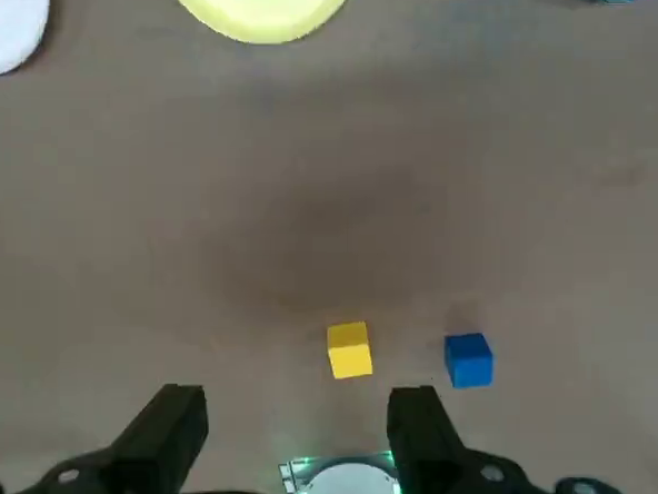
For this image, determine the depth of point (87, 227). Point (87, 227) lies at roughly 19.3 inches from the camera.
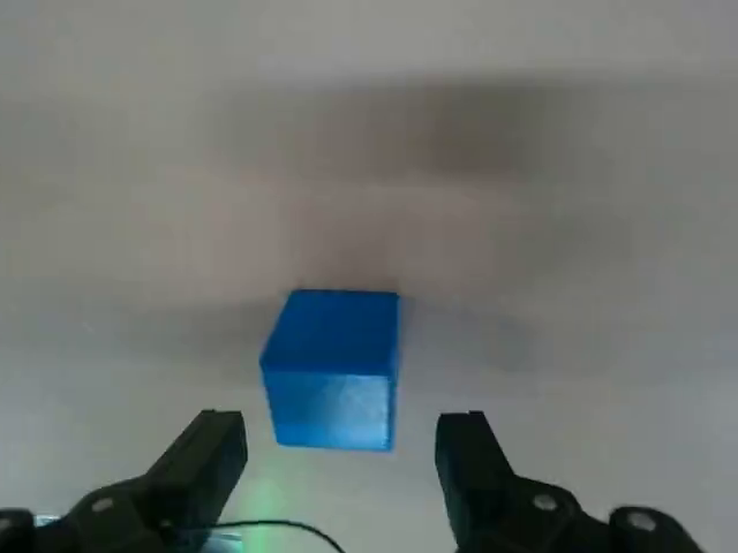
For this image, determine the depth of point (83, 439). Point (83, 439) lies at roughly 11.2 inches from the camera.
